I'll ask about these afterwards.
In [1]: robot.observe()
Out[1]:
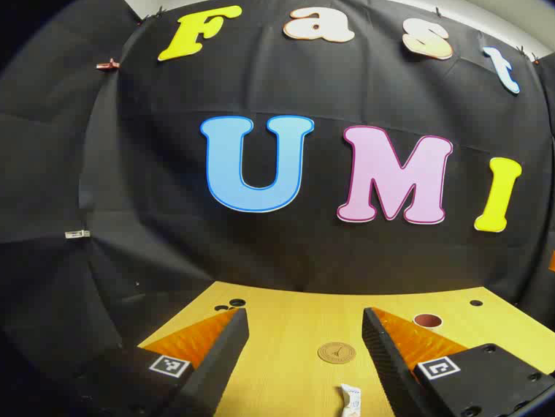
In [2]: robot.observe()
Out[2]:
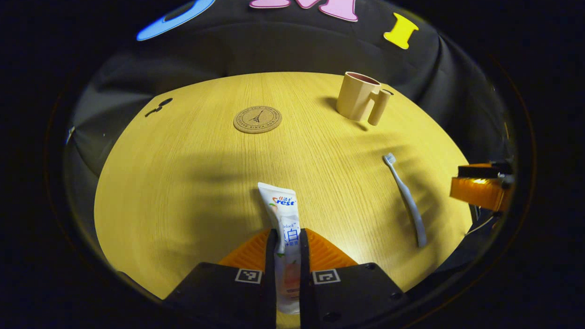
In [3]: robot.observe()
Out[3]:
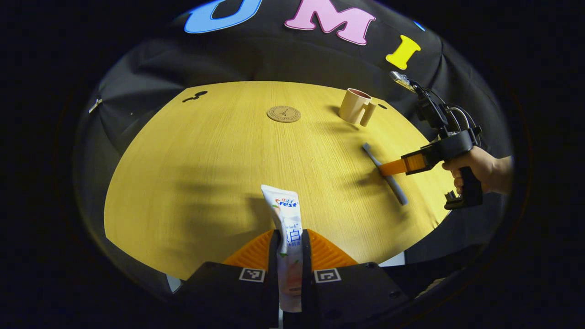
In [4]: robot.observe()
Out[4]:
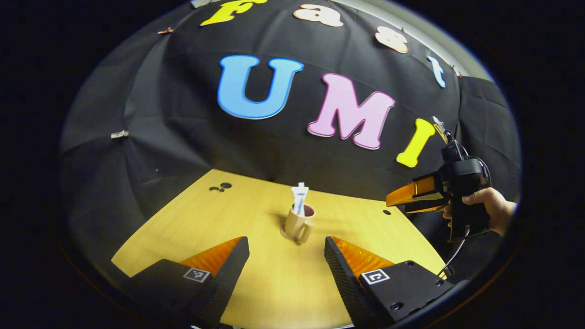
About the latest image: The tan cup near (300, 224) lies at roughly 41.9 centimeters from the camera.
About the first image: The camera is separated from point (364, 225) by 64.5 centimeters.
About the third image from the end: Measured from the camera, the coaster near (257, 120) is 25.8 centimeters away.
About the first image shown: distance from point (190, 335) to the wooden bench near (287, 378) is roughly 40.8 centimeters
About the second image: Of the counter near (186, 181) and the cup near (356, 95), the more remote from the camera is the cup.
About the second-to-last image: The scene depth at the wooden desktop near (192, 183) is 20.6 centimeters.
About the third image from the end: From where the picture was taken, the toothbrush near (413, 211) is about 15.7 centimeters away.
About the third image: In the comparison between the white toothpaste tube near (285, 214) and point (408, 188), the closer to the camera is the white toothpaste tube near (285, 214).
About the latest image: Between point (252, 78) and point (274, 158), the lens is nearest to point (252, 78).
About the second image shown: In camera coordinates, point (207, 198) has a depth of 16.5 centimeters.
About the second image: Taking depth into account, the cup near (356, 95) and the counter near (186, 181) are 32.9 centimeters apart.
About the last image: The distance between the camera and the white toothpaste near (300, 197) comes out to 41.9 centimeters.
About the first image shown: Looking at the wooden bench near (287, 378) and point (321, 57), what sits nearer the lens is the wooden bench near (287, 378).
